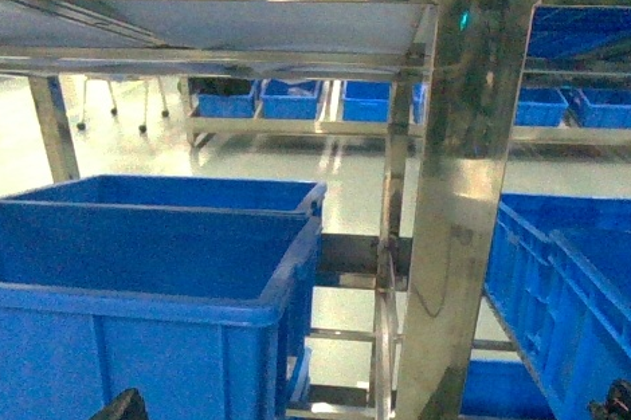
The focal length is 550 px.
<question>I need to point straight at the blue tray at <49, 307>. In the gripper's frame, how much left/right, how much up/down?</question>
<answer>Left: 21.6 centimetres / down: 14.9 centimetres.</answer>
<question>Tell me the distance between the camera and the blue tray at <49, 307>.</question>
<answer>40.6 centimetres.</answer>
